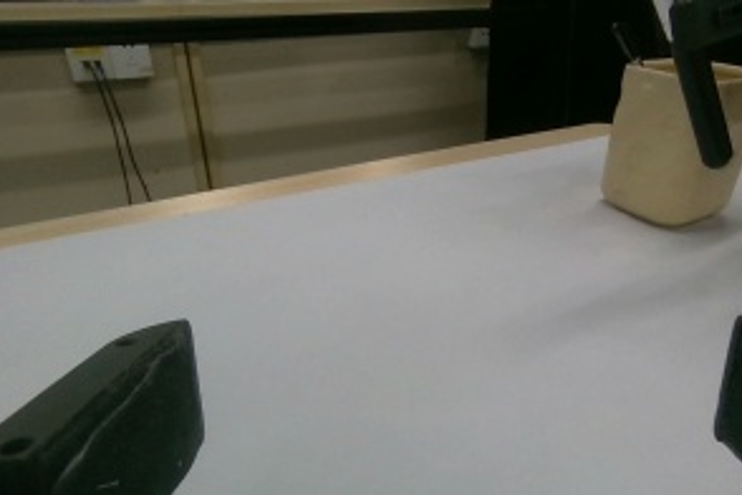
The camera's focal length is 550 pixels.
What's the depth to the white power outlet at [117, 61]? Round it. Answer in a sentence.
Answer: The distance between the lens and the white power outlet at [117, 61] is 1.24m.
